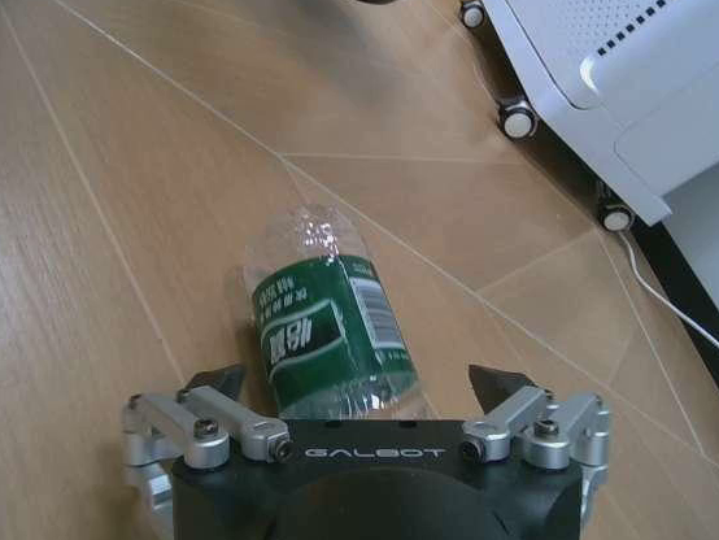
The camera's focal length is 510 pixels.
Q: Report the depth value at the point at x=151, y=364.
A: 19.7 cm
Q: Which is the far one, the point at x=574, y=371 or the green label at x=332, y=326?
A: the point at x=574, y=371
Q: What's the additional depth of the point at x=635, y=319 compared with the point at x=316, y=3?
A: 19.7 cm
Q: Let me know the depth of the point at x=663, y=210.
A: 88.4 cm
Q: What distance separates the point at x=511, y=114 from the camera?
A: 78.4 cm
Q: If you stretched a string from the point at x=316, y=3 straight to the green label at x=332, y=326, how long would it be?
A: 46.0 cm
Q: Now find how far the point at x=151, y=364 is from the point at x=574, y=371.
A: 40.0 cm
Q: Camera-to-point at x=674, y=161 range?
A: 81.1 cm
